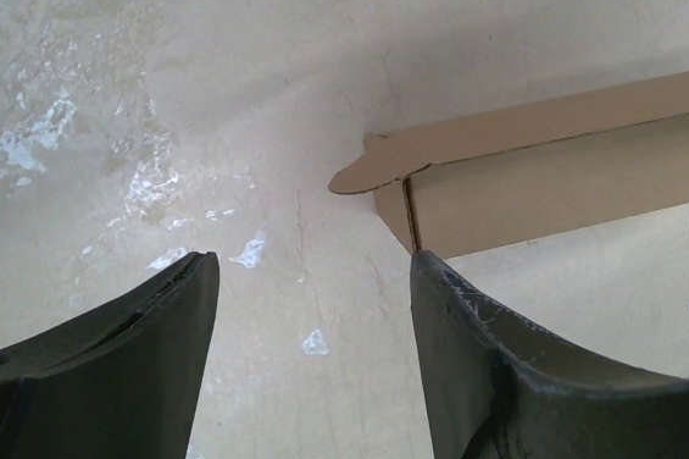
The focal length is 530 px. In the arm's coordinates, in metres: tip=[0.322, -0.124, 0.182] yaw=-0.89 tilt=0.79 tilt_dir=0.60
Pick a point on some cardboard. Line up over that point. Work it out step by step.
Cardboard: at (494, 178)
Spot straight below the gripper: (302, 203)
Error right in the picture ≈ 0.082 m
Error up in the picture ≈ 0.020 m
Picture right, in the arm's axes = (cos(yaw), sin(yaw)) = (cos(-0.89), sin(-0.89)) = (0.629, -0.777)
Picture up, in the arm's axes = (-sin(yaw), cos(yaw)) = (0.777, 0.629)
Move = error right × picture right + error up × picture up = 0.082 × (0.629, -0.777) + 0.020 × (0.777, 0.629) = (0.067, -0.051) m
Goal = tip + move = (0.322, -0.124) + (0.067, -0.051) = (0.389, -0.175) m
Distance to move = √(0.067² + (-0.051)²) = 0.084 m
Lined up before moving (within 0.02 m)? 0.084 ≥ 0.02, so no
